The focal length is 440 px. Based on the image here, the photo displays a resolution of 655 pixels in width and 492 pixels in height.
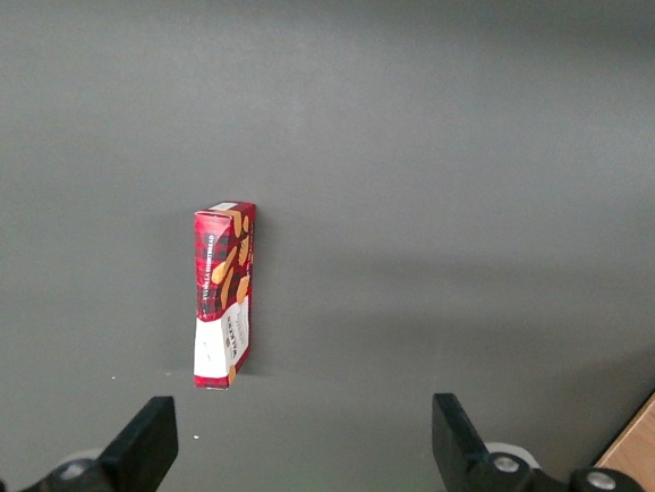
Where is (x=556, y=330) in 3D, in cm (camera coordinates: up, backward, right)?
(-11.0, -56.2, 29.8)

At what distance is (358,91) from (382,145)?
66mm

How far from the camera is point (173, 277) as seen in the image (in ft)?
1.808

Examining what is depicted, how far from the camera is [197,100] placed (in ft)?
1.659

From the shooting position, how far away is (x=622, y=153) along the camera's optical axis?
510 millimetres

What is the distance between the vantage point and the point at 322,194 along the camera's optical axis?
0.528 m

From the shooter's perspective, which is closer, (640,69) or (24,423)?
(640,69)

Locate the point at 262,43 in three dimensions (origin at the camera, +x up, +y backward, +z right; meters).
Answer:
(0.223, -0.491, -0.072)

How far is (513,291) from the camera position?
0.551m

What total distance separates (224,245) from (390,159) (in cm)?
21.6

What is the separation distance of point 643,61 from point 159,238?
59.3 centimetres

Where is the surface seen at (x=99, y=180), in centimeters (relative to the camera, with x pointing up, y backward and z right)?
(7.7, -52.7, -27.2)

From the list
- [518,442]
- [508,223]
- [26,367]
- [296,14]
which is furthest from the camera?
[518,442]

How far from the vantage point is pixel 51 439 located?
0.617m

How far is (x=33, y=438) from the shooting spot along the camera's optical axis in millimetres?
615

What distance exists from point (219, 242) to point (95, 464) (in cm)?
35.1

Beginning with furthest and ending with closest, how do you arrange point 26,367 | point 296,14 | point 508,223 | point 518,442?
point 518,442
point 26,367
point 508,223
point 296,14

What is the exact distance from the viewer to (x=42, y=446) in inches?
24.39

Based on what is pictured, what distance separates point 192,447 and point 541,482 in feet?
2.098

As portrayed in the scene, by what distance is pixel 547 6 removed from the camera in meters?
0.474

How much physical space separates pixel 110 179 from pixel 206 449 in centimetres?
38.8

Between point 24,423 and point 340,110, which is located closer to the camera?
point 340,110

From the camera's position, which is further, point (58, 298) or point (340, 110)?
point (58, 298)
